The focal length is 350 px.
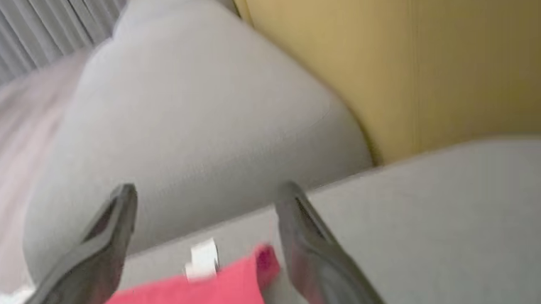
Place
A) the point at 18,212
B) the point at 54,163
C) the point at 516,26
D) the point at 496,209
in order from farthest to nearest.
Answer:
the point at 18,212, the point at 54,163, the point at 516,26, the point at 496,209

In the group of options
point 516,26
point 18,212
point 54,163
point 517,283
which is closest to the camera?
point 517,283

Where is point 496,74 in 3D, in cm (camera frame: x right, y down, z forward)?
(24.5, -8.5, 43.6)

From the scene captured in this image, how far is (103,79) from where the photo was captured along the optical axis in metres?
0.875

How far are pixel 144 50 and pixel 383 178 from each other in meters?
0.837

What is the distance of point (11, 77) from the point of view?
10.128ft

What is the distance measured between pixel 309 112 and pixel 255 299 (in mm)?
338

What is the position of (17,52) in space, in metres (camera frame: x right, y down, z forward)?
(-2.418, -0.972, 3.005)

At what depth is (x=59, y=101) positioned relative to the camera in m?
2.084

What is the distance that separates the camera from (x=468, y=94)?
0.448 m

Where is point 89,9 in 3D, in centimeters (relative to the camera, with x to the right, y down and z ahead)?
(-164.7, -132.2, 301.3)

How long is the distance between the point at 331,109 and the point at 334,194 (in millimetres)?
215

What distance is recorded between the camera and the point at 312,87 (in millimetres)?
588

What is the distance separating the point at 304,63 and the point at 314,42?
0.366 feet

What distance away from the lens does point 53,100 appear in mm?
2150

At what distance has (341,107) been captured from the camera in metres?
0.550

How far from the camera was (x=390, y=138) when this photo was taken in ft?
1.703

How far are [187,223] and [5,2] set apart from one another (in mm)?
3536

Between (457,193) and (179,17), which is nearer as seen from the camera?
(457,193)

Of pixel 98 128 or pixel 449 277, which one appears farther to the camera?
pixel 98 128

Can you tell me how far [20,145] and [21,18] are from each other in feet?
6.275

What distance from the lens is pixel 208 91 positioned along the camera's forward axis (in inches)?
24.79

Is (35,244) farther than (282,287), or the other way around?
(35,244)
